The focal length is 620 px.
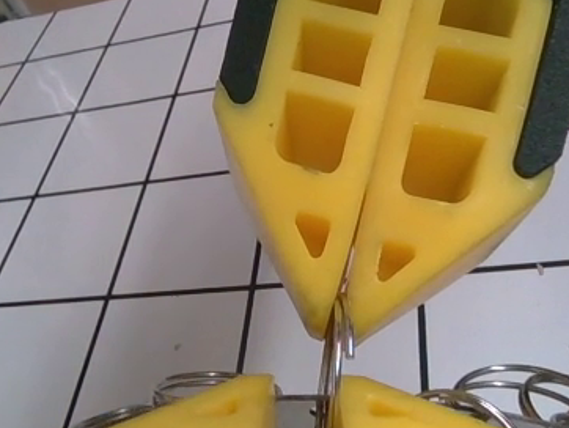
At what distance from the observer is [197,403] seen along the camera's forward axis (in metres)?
0.082

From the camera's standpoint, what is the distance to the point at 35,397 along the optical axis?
1.234 ft

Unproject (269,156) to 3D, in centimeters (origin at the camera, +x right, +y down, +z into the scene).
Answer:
(-0.2, -0.9, 9.2)

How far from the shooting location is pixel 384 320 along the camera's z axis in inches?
3.66

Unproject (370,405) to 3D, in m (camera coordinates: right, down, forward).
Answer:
(0.011, 0.025, 0.082)

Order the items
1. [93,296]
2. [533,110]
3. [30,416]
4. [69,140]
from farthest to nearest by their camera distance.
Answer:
1. [69,140]
2. [93,296]
3. [30,416]
4. [533,110]

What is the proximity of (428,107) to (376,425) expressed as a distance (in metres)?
0.045

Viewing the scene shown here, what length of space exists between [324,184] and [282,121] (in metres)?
0.012

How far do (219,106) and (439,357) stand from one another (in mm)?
257

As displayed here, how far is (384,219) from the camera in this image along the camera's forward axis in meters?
0.091

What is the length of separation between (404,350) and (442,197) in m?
0.236

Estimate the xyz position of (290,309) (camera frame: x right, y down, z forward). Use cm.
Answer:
(0.3, 5.4, 36.3)

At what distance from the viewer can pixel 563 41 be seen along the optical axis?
88 millimetres

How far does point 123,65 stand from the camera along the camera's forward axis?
0.588 meters

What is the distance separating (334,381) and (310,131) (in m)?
0.038

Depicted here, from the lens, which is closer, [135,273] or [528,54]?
[528,54]

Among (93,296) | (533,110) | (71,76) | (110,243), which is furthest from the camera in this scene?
(71,76)

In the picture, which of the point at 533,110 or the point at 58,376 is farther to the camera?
the point at 58,376

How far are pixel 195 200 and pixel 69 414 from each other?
0.522ft

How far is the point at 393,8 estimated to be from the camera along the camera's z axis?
8.9 centimetres

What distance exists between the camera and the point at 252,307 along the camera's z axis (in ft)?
1.218

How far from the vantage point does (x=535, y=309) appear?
1.044ft

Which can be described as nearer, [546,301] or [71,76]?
[546,301]
